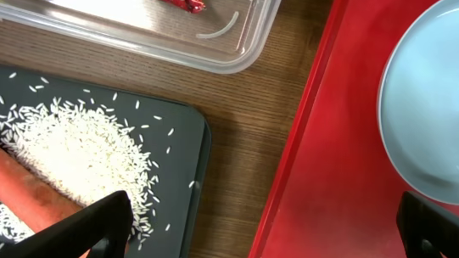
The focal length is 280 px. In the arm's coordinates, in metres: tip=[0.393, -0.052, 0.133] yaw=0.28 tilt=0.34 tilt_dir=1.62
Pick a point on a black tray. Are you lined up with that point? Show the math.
Black tray: pixel (194, 138)
Spot straight below the gripper: (252, 126)
Error right in the image ~ -0.048 m
Error up in the image ~ -0.009 m
Image right, in the arm's axes = (cos(yaw), sin(yaw)) = (cos(0.28), sin(0.28)) = (0.961, 0.276)
Image up, in the arm's axes = (-sin(yaw), cos(yaw)) = (-0.276, 0.961)
Move = error right * image right + error up * image up = -0.048 * (0.961, 0.276) + (-0.009) * (-0.276, 0.961) = (-0.044, -0.022) m
New position = tip + move = (0.393, -0.052) + (-0.044, -0.022) = (0.349, -0.074) m
Length of the move = sqrt((-0.044)**2 + (-0.022)**2) = 0.049 m
Lined up (within 0.02 m)? 0.049 >= 0.02, so no
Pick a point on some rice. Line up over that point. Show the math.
Rice: pixel (80, 150)
Spot straight below the gripper: (252, 126)
Error right in the image ~ -0.140 m
Error up in the image ~ -0.018 m
Image right, in the arm's axes = (cos(yaw), sin(yaw)) = (cos(0.28), sin(0.28)) = (0.961, 0.276)
Image up, in the arm's axes = (-sin(yaw), cos(yaw)) = (-0.276, 0.961)
Move = error right * image right + error up * image up = -0.140 * (0.961, 0.276) + (-0.018) * (-0.276, 0.961) = (-0.130, -0.056) m
New position = tip + move = (0.393, -0.052) + (-0.130, -0.056) = (0.263, -0.108) m
Length of the move = sqrt((-0.130)**2 + (-0.056)**2) = 0.142 m
Lined up before the move (within 0.02 m)? 0.142 >= 0.02, so no
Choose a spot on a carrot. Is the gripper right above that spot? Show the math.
Carrot: pixel (30, 188)
Spot straight below the gripper: (252, 126)
Error right in the image ~ -0.172 m
Error up in the image ~ -0.043 m
Image right, in the arm's axes = (cos(yaw), sin(yaw)) = (cos(0.28), sin(0.28)) = (0.961, 0.276)
Image up, in the arm's axes = (-sin(yaw), cos(yaw)) = (-0.276, 0.961)
Move = error right * image right + error up * image up = -0.172 * (0.961, 0.276) + (-0.043) * (-0.276, 0.961) = (-0.153, -0.089) m
New position = tip + move = (0.393, -0.052) + (-0.153, -0.089) = (0.240, -0.141) m
Length of the move = sqrt((-0.153)**2 + (-0.089)**2) = 0.177 m
Lined up (within 0.02 m)? 0.177 >= 0.02, so no
